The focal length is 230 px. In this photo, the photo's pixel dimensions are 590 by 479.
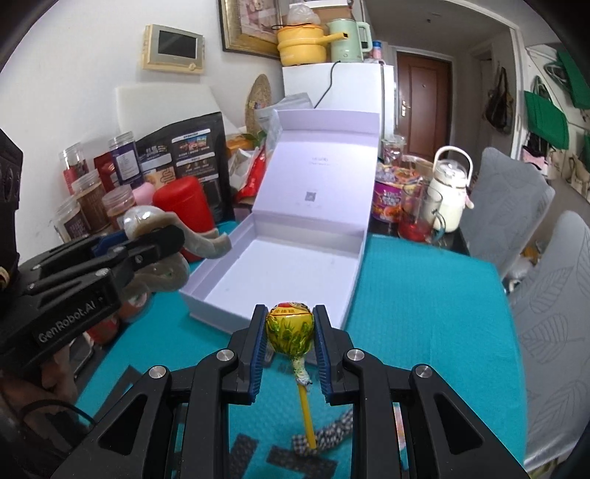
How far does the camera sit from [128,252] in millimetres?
105

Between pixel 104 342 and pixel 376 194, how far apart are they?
61.8 centimetres

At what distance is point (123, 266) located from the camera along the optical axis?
0.09 meters

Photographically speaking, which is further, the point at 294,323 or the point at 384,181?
the point at 384,181

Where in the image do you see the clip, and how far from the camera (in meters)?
(165, 274), 0.140 meters

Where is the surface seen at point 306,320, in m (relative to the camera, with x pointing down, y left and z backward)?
(0.031, -0.007, -0.100)

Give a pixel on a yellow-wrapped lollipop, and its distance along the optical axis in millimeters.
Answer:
(290, 326), 97 millimeters

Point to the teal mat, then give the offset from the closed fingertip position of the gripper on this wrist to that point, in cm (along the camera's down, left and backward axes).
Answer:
(424,313), offset (5.5, -19.5, -15.2)

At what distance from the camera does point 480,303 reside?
0.27 m

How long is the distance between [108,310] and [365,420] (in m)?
0.10

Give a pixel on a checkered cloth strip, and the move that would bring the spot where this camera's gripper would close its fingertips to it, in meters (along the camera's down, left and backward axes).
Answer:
[325,435], offset (0.133, -0.031, -0.028)

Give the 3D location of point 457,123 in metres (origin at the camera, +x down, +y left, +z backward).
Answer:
(-1.896, -2.479, -2.269)

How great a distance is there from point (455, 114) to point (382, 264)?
11.957 ft

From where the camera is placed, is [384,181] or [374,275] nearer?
[374,275]

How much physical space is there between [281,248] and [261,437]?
0.32 m

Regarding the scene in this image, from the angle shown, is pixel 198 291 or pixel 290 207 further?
pixel 290 207

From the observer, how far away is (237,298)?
34.1 cm

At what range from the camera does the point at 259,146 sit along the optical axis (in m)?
0.65

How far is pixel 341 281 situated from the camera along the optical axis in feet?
1.15

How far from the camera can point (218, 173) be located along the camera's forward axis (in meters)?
0.46

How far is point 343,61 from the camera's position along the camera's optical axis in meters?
0.71
